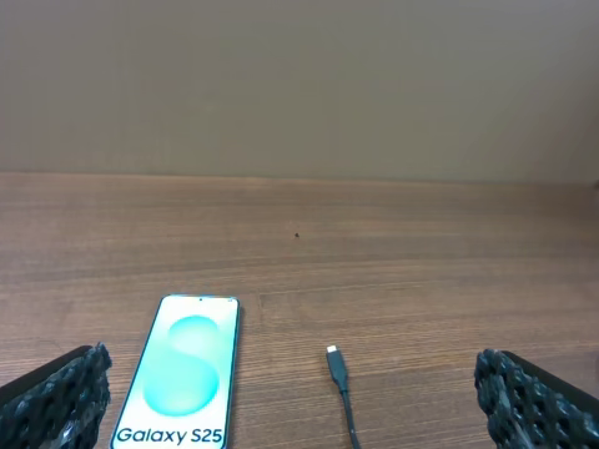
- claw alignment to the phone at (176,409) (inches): left 3.2, then down 6.0
